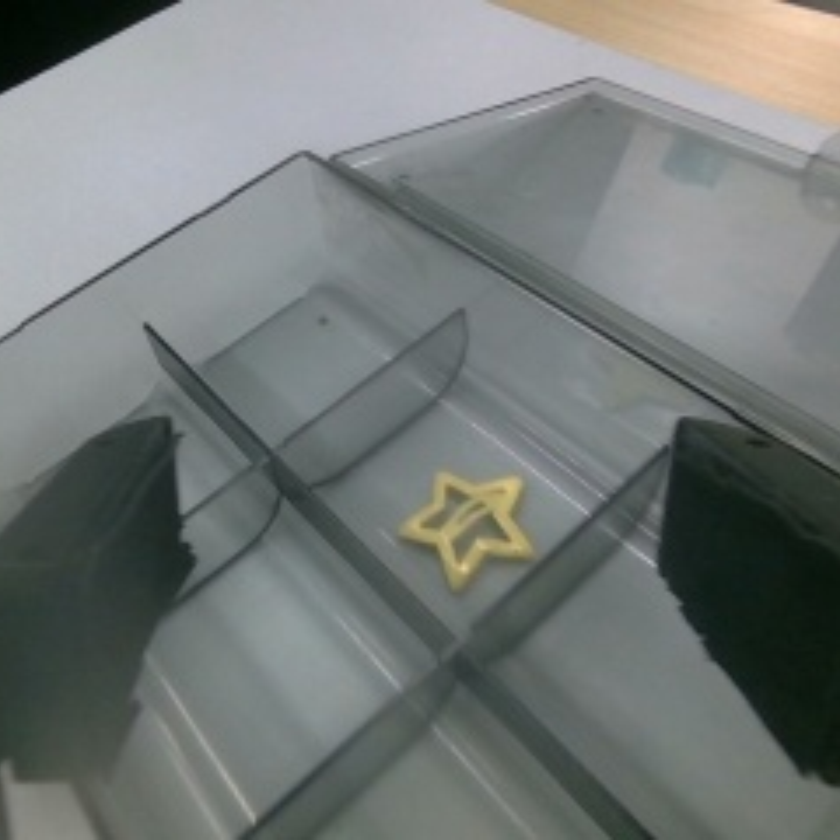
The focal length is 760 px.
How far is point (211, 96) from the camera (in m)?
0.321
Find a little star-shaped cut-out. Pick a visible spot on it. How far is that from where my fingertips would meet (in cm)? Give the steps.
Where the fingertips would meet: pixel (412, 463), depth: about 11.2 cm
Little star-shaped cut-out: pixel (442, 523), depth: about 17.5 cm
Forward = object depth - fingertip depth = 17.5 - 11.2 = 6.3 cm
Right of the fingertips: about 1.2 cm
Down from the fingertips: about 1.7 cm
Total distance = sqrt(forward^2 + right^2 + down^2) = sqrt(6.3^2 + 1.2^2 + 1.7^2) = 6.6 cm
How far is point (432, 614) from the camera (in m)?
0.146
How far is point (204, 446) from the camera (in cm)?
20.3
